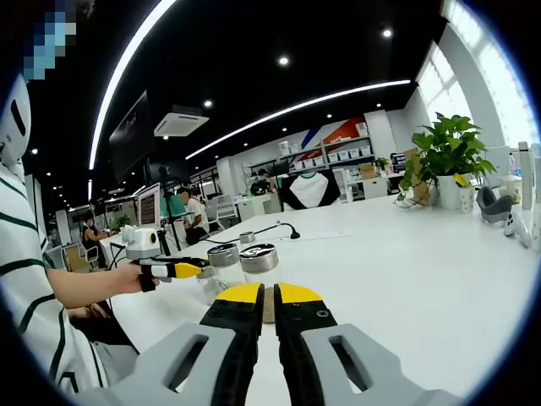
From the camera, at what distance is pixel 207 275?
30.3 cm

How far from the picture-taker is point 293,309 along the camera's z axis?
0.072 m

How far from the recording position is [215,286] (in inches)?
12.01

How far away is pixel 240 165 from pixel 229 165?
41.2 centimetres

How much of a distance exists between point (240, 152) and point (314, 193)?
4.677 meters

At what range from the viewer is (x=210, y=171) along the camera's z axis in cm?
540.5

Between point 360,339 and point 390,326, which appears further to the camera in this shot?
point 390,326

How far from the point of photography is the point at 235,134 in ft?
15.081

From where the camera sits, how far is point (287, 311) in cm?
7.1

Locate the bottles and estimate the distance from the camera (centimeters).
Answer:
[259,264], 22.6 centimeters

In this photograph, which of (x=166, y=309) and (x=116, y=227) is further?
(x=116, y=227)

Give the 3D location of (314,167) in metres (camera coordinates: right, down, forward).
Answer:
(1.358, -1.051, 5.032)

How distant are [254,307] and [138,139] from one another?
990 millimetres

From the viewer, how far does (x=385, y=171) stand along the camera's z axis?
2470 mm

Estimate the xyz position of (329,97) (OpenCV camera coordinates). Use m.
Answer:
(1.265, -2.191, 3.095)

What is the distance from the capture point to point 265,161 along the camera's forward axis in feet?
17.441

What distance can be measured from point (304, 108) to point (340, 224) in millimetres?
4514

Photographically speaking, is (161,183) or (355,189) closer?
(161,183)
